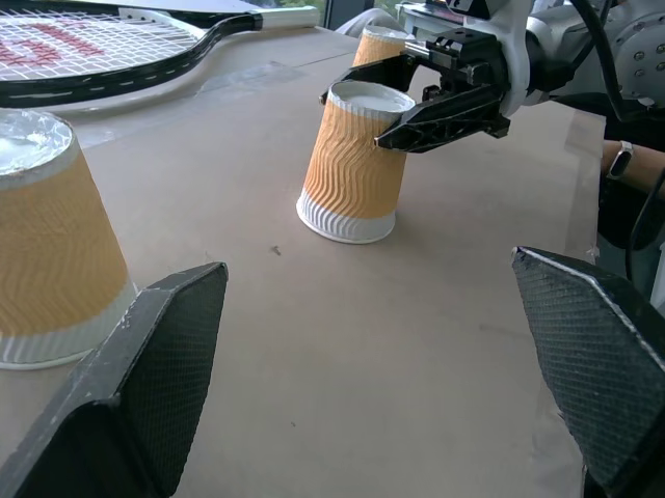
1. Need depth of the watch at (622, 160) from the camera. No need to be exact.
0.58 m
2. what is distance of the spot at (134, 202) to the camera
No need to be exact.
0.26 m
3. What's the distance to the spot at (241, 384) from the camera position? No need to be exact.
0.17 m
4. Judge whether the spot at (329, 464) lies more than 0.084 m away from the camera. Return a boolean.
True
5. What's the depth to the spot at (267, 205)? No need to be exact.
0.29 m
